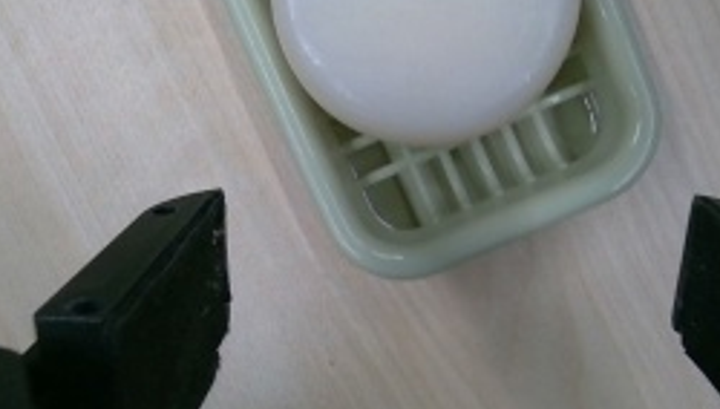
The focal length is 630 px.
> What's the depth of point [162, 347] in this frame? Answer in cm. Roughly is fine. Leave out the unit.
8
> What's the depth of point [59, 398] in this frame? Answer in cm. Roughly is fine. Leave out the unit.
7
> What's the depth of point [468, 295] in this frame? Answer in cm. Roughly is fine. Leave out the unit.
18
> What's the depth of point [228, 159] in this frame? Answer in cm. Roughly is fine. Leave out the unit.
18
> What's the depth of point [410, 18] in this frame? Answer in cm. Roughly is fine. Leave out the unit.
13
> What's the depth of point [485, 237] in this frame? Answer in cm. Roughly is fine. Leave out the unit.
15
